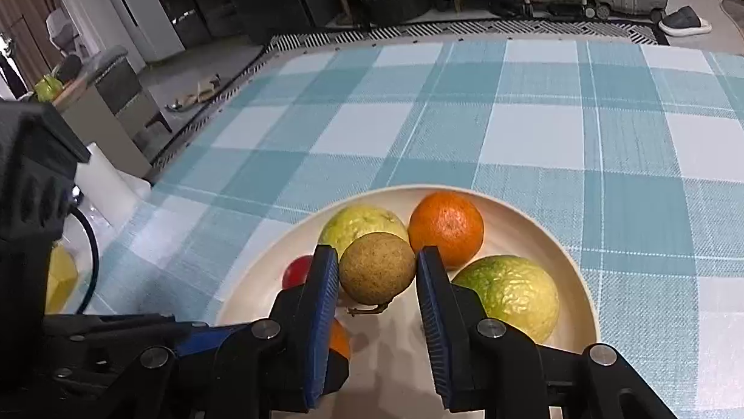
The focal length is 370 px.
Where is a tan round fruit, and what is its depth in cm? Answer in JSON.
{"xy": [376, 267], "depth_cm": 11.5}
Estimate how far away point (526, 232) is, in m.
0.181
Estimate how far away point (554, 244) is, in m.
0.164
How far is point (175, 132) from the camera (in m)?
1.568
